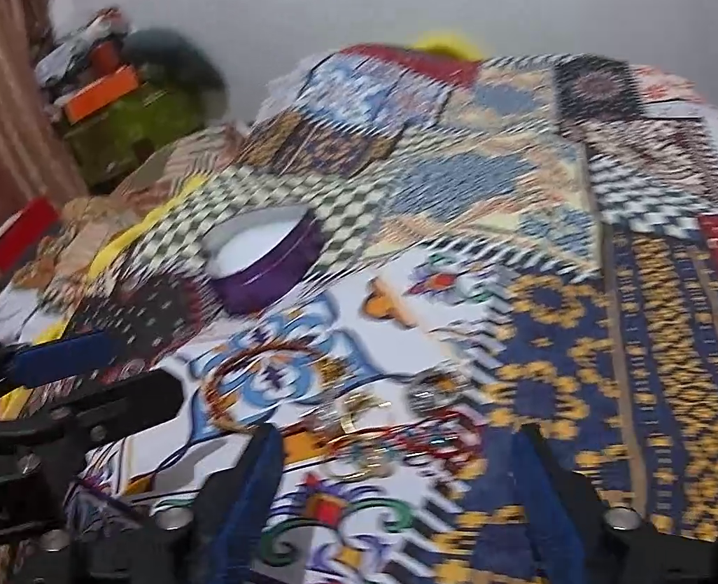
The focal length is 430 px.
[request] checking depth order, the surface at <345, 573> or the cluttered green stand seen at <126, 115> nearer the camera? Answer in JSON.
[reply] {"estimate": "surface at <345, 573>"}
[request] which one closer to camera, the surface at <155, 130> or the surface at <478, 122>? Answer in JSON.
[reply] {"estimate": "surface at <478, 122>"}
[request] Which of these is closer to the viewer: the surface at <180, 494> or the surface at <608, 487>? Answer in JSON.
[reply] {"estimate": "surface at <608, 487>"}
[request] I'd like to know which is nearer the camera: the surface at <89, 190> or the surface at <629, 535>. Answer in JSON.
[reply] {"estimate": "surface at <629, 535>"}
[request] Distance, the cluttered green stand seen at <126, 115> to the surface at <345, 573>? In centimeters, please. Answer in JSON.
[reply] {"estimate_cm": 165.7}
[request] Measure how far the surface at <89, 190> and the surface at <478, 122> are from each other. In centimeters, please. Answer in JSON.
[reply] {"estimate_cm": 171.4}
